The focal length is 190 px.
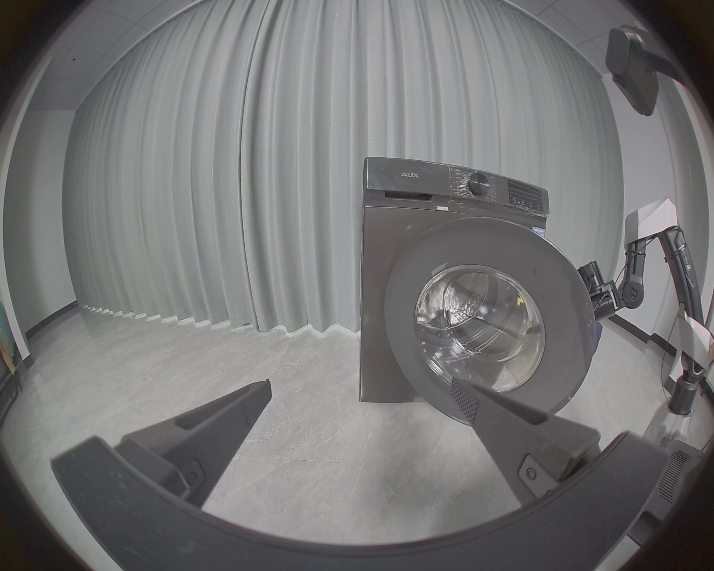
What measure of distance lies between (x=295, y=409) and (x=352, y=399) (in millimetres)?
231

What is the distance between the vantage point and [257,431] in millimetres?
547

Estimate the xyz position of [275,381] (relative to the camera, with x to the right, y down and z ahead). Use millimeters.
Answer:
(-370, 440, 788)

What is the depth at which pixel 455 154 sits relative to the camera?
83.9 centimetres

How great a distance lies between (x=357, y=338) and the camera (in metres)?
1.12

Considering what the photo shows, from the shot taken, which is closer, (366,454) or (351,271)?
(366,454)

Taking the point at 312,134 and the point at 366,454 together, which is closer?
the point at 366,454

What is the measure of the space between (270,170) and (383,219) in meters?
0.77

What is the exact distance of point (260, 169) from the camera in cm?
87.3

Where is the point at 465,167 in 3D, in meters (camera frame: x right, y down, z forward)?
(0.287, -0.308, 0.418)

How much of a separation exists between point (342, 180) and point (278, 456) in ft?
3.87

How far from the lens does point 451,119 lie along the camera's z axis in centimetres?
77.9

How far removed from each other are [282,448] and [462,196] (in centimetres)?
92.8

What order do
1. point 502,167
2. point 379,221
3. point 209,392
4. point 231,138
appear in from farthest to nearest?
point 502,167 > point 231,138 > point 209,392 > point 379,221

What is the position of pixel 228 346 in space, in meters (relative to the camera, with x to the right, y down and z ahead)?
(-0.754, 0.364, 0.991)

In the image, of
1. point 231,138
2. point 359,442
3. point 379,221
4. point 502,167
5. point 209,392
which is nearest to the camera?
point 379,221

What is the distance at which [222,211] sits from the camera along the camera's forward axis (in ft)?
2.98

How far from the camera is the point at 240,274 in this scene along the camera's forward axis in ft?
3.43

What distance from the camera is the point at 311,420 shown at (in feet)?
2.03

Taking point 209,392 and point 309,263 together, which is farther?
point 309,263

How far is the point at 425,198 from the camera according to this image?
444 millimetres

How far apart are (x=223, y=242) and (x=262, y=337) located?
0.61m

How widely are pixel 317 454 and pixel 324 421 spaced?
0.434ft
